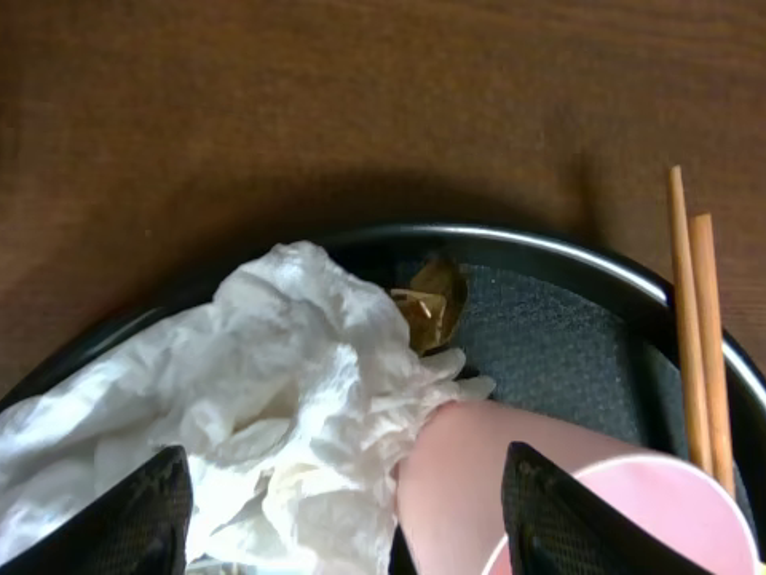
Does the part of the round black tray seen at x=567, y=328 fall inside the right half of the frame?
yes

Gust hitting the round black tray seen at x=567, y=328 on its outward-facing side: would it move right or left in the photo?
left

